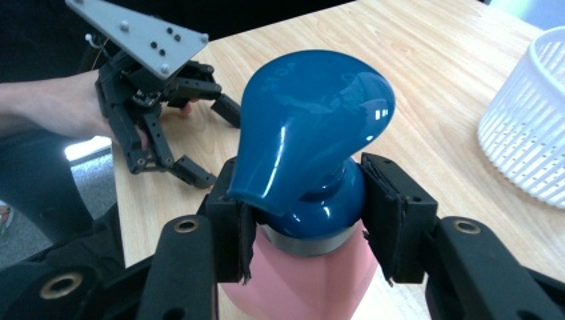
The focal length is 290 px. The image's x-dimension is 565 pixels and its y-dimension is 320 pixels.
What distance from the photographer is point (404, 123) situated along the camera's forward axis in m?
0.32

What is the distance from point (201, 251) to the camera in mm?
60

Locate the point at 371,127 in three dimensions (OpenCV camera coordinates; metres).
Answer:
(0.020, -0.007, 0.064)

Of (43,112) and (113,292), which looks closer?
(113,292)

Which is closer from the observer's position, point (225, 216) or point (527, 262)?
point (225, 216)

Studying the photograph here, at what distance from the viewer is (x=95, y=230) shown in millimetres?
331

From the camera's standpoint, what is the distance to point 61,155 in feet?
1.11

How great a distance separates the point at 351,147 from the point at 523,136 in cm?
24.8

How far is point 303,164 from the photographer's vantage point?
6.0cm

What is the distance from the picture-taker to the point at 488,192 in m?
0.26

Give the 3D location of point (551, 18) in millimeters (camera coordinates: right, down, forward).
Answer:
(1232, -648, 1324)

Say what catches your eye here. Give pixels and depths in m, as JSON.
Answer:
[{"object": "pink bottle", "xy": [303, 280], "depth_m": 0.088}]

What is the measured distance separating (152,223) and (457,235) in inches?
10.01

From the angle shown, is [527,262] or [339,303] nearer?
[339,303]

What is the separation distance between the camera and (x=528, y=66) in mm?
222

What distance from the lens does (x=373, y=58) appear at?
0.40m

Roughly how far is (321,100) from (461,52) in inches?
17.01

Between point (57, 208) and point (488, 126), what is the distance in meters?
0.53
